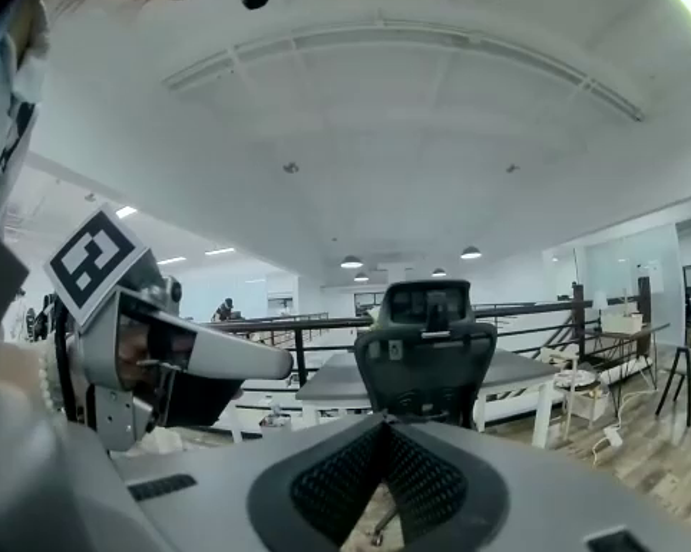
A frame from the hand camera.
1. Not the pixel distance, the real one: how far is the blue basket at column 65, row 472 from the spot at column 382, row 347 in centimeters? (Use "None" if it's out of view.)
None
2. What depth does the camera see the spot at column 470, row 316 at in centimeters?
about 65.3 centimetres
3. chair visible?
yes
